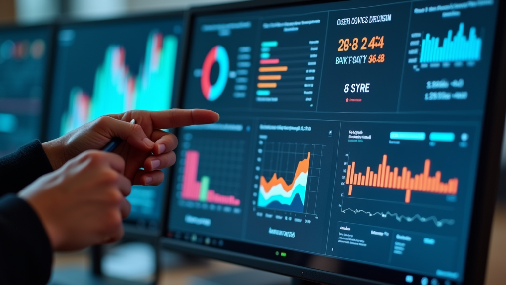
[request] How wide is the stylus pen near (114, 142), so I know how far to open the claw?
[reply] 1.0 cm
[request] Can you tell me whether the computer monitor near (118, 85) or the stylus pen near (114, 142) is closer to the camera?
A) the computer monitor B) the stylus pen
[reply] B
